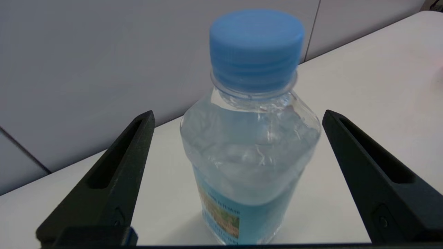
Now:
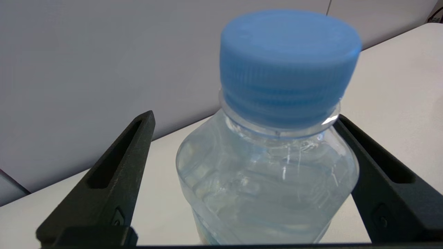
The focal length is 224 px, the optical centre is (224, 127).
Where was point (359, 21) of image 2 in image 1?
[352, 11]
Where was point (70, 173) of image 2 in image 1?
[85, 155]
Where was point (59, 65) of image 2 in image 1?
[75, 57]
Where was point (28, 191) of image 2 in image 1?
[49, 171]
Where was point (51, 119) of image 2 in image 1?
[68, 105]
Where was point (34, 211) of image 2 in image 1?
[56, 188]
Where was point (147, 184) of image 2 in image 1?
[154, 164]
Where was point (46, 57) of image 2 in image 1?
[65, 50]
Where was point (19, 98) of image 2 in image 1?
[42, 86]
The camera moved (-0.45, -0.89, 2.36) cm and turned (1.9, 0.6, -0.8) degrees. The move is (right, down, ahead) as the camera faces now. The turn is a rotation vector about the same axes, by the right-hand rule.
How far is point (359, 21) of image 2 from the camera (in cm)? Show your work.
Match in image 1: (352, 11)
Lens distortion: small
Without the rotation = (352, 11) rotated by (-1.9, -0.6, 0.8) degrees = (348, 23)
Parallax in x = 348 − 359 = -11 px
Pixels from centre = 348 − 224 = 124 px
Depth = (focal length × move right − pixels from centre × move ahead) ÷ parallax = (224 × (-0.45) − 124 × 2.36) ÷ (-11) = (-100.8 − 292.64) ÷ (-11) = -393.44 ÷ (-11) = 35.8 cm
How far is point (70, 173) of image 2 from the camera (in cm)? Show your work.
Match in image 1: (85, 155)
Lens distortion: small
Without the rotation = (85, 155) rotated by (-1.9, -0.6, 0.8) degrees = (81, 161)
Parallax in y = 161 − 173 = -12 px
Pixels from centre = 161 − 127 = 34 px
Depth = (focal length × move down − pixels from centre × move ahead) ÷ parallax = (224 × (-0.89) − 34 × 2.36) ÷ (-12) = (-199.36 − 80.24) ÷ (-12) = -279.6 ÷ (-12) = 23.3 cm
